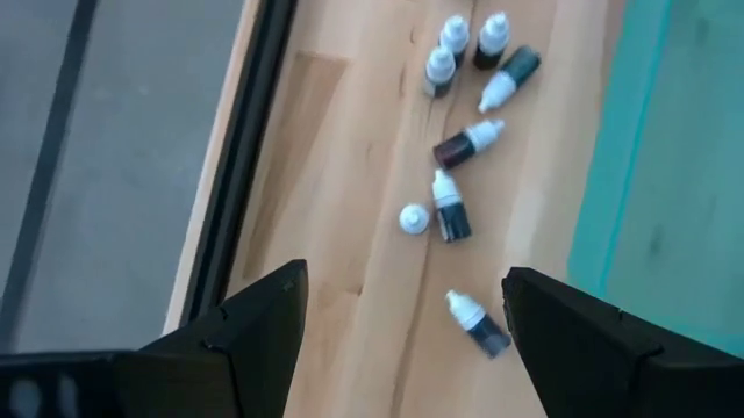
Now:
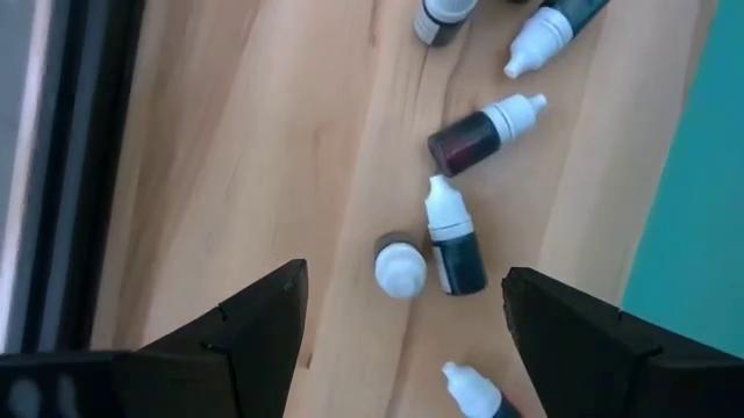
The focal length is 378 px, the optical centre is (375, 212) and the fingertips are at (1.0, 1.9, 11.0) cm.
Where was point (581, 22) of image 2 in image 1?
[520, 79]
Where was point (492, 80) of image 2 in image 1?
[473, 115]
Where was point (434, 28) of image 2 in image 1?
[433, 88]
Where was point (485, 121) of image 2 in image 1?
[465, 136]
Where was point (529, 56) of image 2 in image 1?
[491, 100]
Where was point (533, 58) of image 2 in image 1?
[493, 101]
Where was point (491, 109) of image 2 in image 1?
[469, 130]
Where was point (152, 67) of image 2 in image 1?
[279, 116]
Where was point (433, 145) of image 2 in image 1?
[435, 152]
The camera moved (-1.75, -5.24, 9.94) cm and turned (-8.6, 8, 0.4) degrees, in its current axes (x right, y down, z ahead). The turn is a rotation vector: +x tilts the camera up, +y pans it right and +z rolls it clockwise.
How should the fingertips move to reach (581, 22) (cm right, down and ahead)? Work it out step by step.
In image 1: (520, 79)
Lens distortion: small
With the camera's turn undone = (520, 79) rotated by (8.6, -8, -0.4) degrees = (468, 18)
Disparity in x = 468 - 581 = -113 px
Pixels from centre = 468 - 375 = 93 px
Depth = (focal length * move right - pixels from centre * move ahead) / disparity = (378 * (-1.75) - 93 * 9.94) / (-113) = (-661.5 - 924.42) / (-113) = -1585.92 / (-113) = 14.0 cm
Right of the camera ≈ 7.7 cm
Down from the camera ≈ -7.1 cm
From the fingertips = (right, down, depth) - fingertips = (7.7, -7.1, 14.0) - (1.0, 1.9, 11.0) = (6.7, -9.0, 3.0) cm
Between the fingers? no
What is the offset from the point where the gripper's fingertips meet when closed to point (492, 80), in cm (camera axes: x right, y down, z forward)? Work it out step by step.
In image 1: (473, 115)
Lens distortion: small
With the camera's turn undone = (473, 115) rotated by (8.6, -8, -0.4) degrees = (421, 55)
Disparity in x = 421 - 492 = -71 px
Pixels from centre = 421 - 375 = 46 px
Depth = (focal length * move right - pixels from centre * move ahead) / disparity = (378 * (-1.75) - 46 * 9.94) / (-71) = (-661.5 - 457.24) / (-71) = -1118.74 / (-71) = 15.8 cm
Right of the camera = (x - centre x) * depth / focal length = (492 - 375) * 15.8 / 378 = 4.9 cm
Down from the camera = (y - centre y) * depth / focal length = (80 - 212) * 15.8 / 378 = -5.5 cm
From the fingertips = (right, down, depth) - fingertips = (4.9, -5.5, 15.8) - (1.0, 1.9, 11.0) = (3.9, -7.4, 4.8) cm
Between the fingers? no
